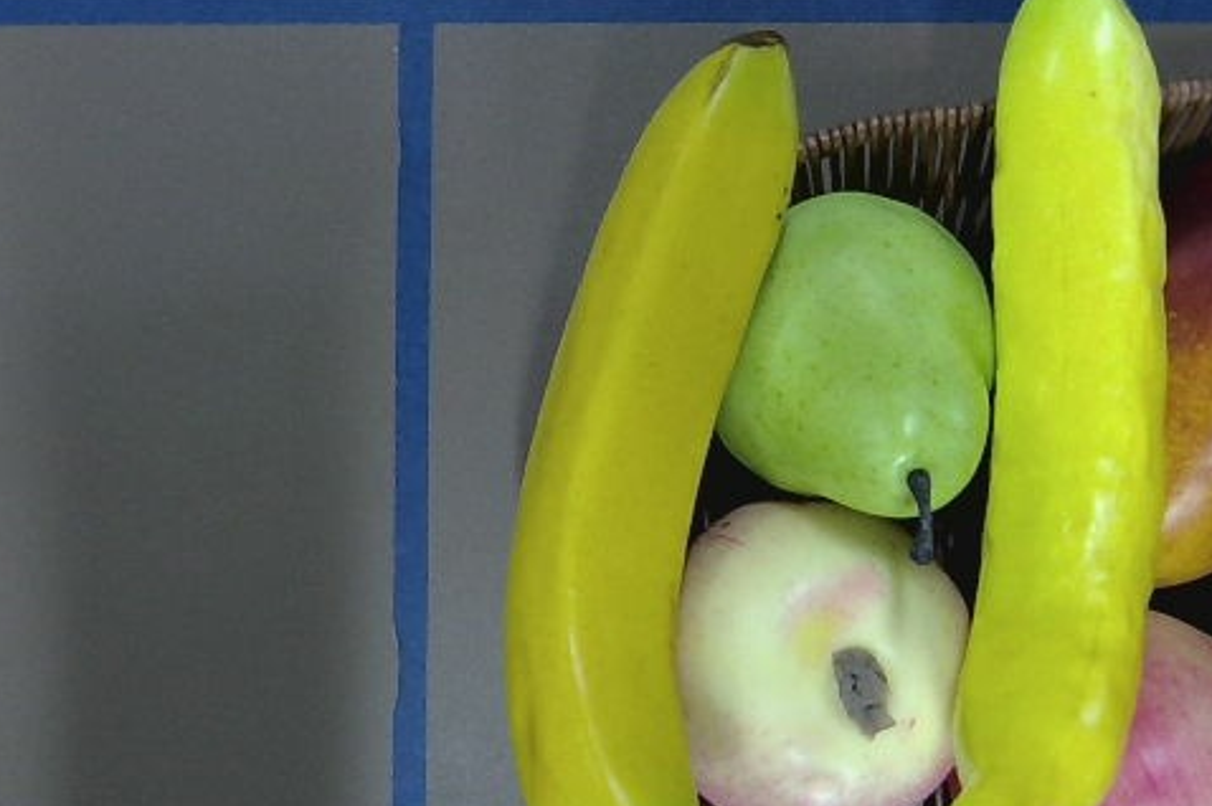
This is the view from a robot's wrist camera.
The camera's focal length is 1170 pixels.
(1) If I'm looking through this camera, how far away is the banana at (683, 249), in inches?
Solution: That's 10.3 in.
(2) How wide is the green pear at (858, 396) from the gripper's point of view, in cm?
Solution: 5.6 cm or so.
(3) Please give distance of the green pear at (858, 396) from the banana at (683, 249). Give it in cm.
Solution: Just about 5.0 cm.
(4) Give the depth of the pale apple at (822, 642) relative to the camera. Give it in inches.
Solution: Roughly 10.5 in from the viewpoint.
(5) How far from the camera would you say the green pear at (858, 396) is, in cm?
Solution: Roughly 25.8 cm from the viewpoint.
